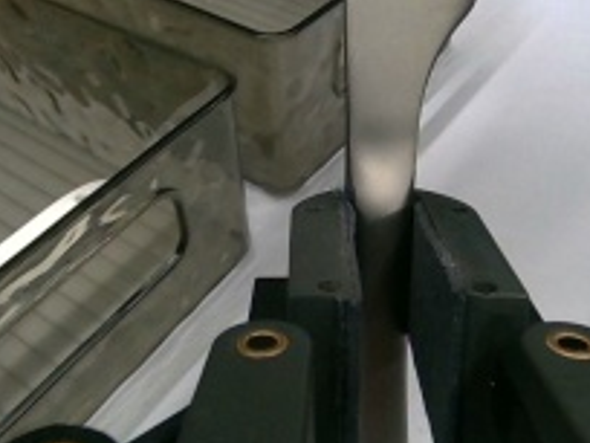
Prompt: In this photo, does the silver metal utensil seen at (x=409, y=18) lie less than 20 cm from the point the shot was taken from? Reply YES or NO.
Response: YES.

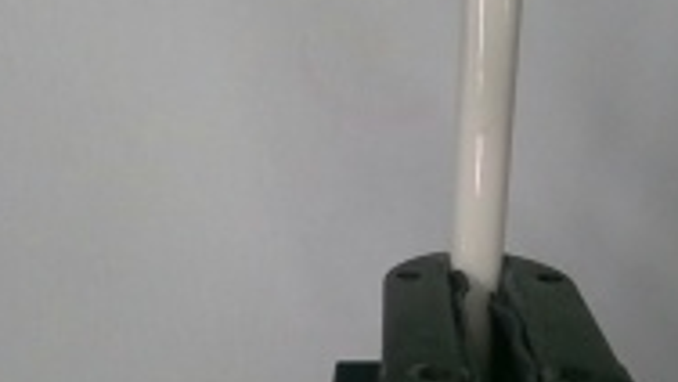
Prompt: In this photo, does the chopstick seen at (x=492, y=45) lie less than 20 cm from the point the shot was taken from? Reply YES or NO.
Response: YES.

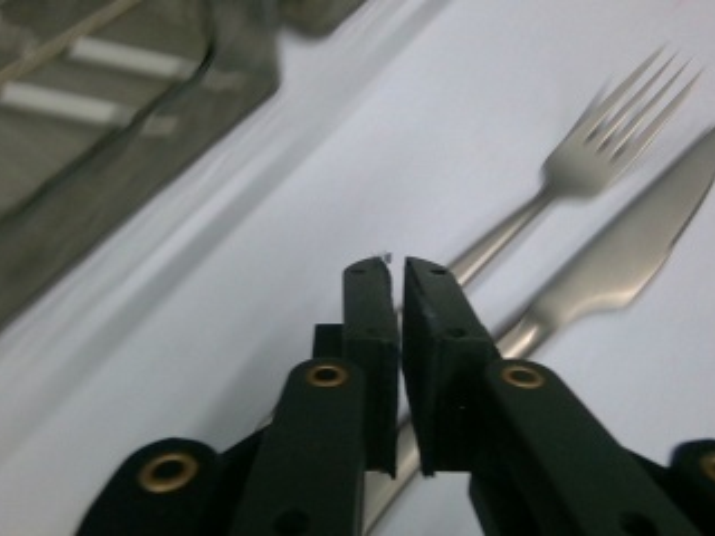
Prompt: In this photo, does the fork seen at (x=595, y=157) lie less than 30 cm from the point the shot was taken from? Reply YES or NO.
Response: YES.

